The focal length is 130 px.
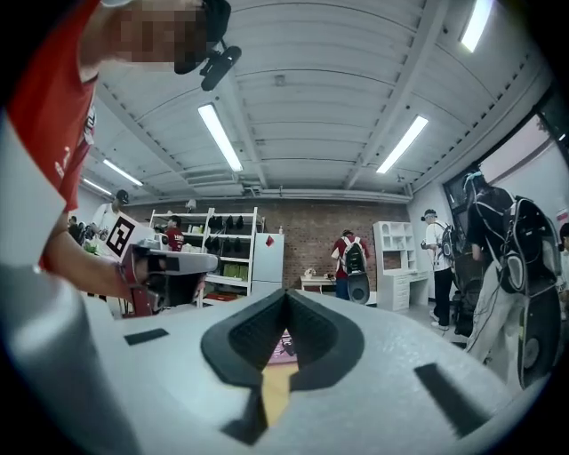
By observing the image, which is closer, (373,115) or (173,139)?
(373,115)

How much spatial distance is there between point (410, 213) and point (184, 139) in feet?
17.708

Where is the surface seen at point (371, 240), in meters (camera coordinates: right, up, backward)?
(2.002, -0.397, -2.819)

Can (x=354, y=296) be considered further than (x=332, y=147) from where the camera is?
No

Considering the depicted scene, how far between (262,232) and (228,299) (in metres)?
1.543

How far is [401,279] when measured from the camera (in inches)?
75.79

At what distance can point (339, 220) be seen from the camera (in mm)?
3002

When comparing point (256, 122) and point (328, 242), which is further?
point (328, 242)

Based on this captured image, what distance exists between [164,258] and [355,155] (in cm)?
284.3

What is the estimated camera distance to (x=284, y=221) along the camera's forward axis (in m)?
3.100

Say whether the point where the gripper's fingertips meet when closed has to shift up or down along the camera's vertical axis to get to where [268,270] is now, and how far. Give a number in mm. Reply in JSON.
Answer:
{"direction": "down", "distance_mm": 767}

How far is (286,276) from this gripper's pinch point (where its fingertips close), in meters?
2.871

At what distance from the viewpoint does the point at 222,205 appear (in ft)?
10.988

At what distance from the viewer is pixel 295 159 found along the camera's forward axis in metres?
2.409

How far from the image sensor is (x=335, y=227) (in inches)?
116.84

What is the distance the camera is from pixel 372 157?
2.145 m

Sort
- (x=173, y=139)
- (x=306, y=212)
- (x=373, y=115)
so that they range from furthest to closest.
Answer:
1. (x=306, y=212)
2. (x=173, y=139)
3. (x=373, y=115)

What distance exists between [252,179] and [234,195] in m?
0.665

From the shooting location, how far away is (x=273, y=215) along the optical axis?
316.3cm

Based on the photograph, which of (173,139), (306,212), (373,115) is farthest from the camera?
(306,212)

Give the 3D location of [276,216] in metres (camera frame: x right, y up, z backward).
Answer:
(-0.211, 0.169, -3.147)

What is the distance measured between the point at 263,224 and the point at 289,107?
2277 millimetres

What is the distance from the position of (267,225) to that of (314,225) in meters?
1.093

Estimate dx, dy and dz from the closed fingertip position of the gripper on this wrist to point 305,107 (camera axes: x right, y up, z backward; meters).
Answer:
(0.264, 1.575, -1.323)

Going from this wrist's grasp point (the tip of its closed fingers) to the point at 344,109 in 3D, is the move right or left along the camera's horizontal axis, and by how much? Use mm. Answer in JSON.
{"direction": "right", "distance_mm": 788}

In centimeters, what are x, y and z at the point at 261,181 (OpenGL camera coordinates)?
(-53.2, 92.7, -286.3)

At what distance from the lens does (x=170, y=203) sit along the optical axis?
3.537 m
